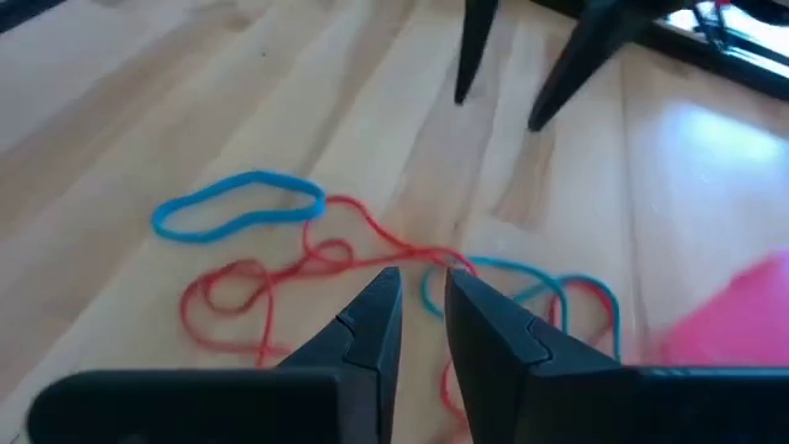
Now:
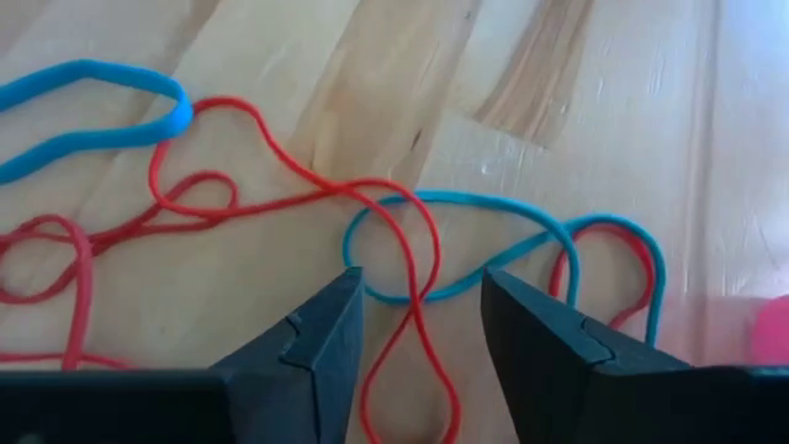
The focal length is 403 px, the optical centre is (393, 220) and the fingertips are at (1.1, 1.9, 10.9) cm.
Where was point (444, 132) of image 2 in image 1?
[473, 223]
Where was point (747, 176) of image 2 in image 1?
[661, 252]
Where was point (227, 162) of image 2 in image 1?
[345, 234]
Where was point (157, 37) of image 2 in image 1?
[296, 158]
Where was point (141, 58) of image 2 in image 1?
[288, 170]
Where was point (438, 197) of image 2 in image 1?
[474, 260]
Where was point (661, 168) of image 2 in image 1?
[608, 245]
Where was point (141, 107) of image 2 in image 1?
[290, 199]
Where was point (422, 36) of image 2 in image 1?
[453, 165]
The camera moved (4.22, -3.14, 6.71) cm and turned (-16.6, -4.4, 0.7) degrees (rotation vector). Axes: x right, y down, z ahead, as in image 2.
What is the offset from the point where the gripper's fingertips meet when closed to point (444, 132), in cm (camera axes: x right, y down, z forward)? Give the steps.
In image 1: (473, 223)
Lens distortion: small
With the camera's turn undone = (473, 223) rotated by (16.6, 4.4, -0.7) degrees = (509, 101)
Parallax in x = 509 − 444 = 65 px
Pixels from centre = 509 − 393 = 116 px
Depth = (focal length × move right − pixels from centre × move ahead) ÷ parallax = (403 × 4.22 − 116 × 6.71) ÷ 65 = (1700.66 − 778.36) ÷ 65 = 922.3 ÷ 65 = 14.2 cm
Right of the camera = (x − centre x) × depth ÷ focal length = (444 − 393) × 14.2 ÷ 403 = 1.8 cm
Down from the camera = (y − centre y) × depth ÷ focal length = (132 − 220) × 14.2 ÷ 403 = -3.1 cm
From the fingertips = (right, down, depth) − fingertips = (1.8, -3.1, 14.2) − (1.1, 1.9, 10.9) = (0.7, -5.0, 3.3) cm
Between the fingers? no
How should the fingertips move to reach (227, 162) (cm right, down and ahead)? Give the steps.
In image 1: (345, 234)
Lens distortion: small
With the camera's turn undone = (345, 234) rotated by (16.6, 4.4, -0.7) degrees = (375, 116)
Parallax in x = 375 − 227 = 148 px
Pixels from centre = 375 − 393 = -18 px
Depth = (focal length × move right − pixels from centre × move ahead) ÷ parallax = (403 × 4.22 − (-18) × 6.71) ÷ 148 = (1700.66 − (-120.78)) ÷ 148 = 1821.44 ÷ 148 = 12.3 cm
Right of the camera = (x − centre x) × depth ÷ focal length = (227 − 393) × 12.3 ÷ 403 = -5.1 cm
Down from the camera = (y − centre y) × depth ÷ focal length = (162 − 220) × 12.3 ÷ 403 = -1.8 cm
From the fingertips = (right, down, depth) − fingertips = (-5.1, -1.8, 12.3) − (1.1, 1.9, 10.9) = (-6.2, -3.7, 1.4) cm
Between the fingers? no
